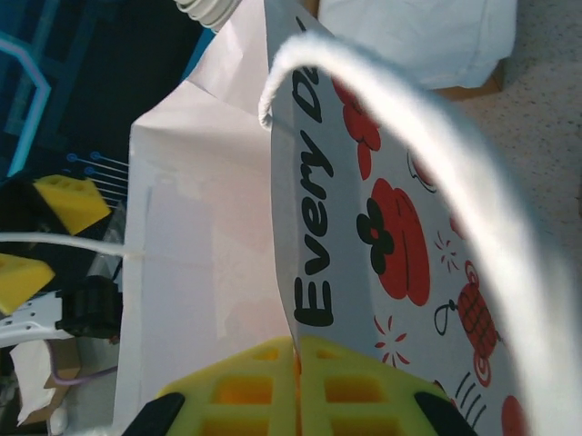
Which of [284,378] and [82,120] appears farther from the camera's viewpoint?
[82,120]

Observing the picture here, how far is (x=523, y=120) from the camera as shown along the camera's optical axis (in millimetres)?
302

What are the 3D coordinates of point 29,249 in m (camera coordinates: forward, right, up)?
(0.308, -0.230, -0.024)

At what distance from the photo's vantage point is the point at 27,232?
12.21 inches

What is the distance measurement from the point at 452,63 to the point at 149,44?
2.012 feet

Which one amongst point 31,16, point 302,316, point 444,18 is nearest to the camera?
point 302,316

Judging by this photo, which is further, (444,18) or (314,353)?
(444,18)

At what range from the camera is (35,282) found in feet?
0.79

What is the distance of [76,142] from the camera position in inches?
27.89

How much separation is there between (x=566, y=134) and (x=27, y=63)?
0.77 metres

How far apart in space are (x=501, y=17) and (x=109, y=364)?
2.706ft

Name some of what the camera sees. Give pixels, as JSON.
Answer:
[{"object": "white cord handle", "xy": [409, 137]}]

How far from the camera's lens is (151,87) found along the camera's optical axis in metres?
0.73

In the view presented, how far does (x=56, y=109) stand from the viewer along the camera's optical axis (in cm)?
66.0

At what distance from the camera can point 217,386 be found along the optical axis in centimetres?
6.7

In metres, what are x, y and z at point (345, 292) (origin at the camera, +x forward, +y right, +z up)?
(0.114, 0.017, -0.022)

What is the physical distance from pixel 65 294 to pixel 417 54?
557 millimetres

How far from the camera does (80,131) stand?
27.65 inches
